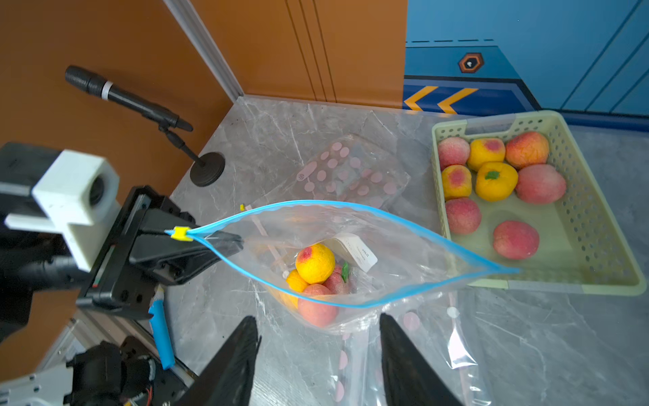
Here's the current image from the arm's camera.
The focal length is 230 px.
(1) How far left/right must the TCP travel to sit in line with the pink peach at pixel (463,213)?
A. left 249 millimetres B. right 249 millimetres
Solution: B. right 249 millimetres
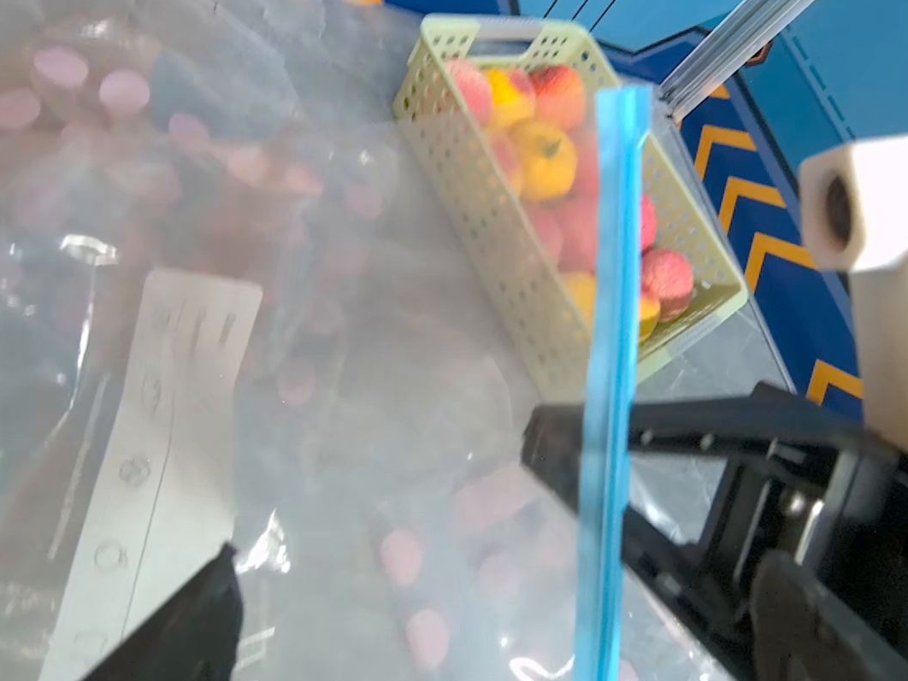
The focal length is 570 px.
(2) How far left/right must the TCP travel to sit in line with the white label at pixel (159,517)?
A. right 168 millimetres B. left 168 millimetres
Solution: B. left 168 millimetres
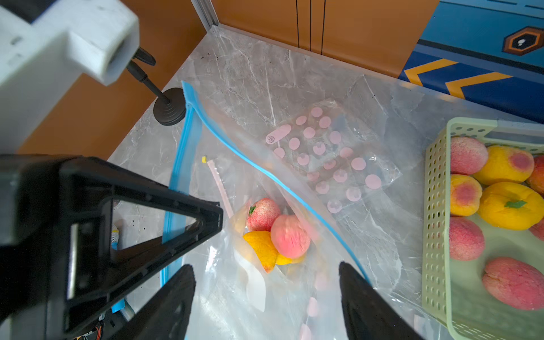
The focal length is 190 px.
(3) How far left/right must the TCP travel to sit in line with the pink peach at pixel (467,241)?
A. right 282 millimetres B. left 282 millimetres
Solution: A. right 282 millimetres
